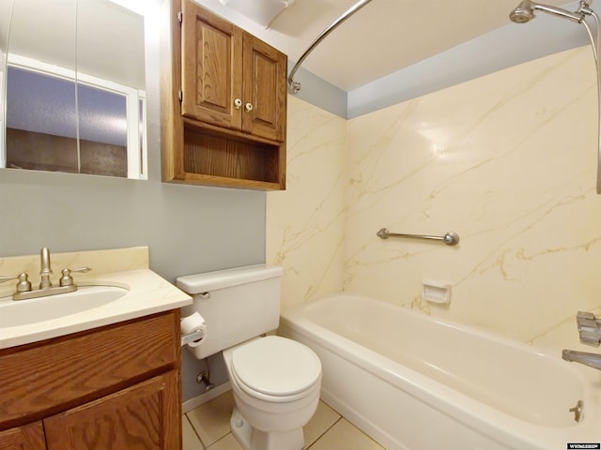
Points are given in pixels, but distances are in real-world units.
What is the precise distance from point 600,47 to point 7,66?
218 cm

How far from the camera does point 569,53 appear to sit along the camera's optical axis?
1.22 meters

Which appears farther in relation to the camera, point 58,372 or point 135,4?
point 135,4

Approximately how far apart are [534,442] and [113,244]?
164 centimetres

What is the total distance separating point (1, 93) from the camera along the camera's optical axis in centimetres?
84

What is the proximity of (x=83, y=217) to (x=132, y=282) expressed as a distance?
0.35m

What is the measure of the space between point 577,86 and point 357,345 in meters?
1.64

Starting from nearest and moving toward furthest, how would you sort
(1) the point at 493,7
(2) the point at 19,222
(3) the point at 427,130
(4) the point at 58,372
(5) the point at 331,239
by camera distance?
(4) the point at 58,372
(2) the point at 19,222
(1) the point at 493,7
(3) the point at 427,130
(5) the point at 331,239

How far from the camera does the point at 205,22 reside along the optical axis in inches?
41.8

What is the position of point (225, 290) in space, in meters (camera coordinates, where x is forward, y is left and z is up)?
(1.23, 0.36, -0.32)

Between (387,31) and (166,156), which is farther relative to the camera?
(387,31)

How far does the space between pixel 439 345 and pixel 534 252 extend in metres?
0.75

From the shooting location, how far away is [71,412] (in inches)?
24.0

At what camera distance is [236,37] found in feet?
3.74

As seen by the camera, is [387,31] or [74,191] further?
[387,31]

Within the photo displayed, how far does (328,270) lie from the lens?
2051 millimetres

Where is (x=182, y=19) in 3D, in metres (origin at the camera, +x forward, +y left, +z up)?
(1.00, 0.47, 0.82)

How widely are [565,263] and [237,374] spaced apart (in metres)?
1.65

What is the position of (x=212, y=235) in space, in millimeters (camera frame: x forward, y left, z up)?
(1386, 481, -59)

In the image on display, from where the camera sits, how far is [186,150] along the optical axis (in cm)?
125

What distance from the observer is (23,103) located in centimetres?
87

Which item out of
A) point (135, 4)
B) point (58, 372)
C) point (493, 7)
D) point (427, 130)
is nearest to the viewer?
point (58, 372)

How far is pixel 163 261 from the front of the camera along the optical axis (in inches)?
47.8
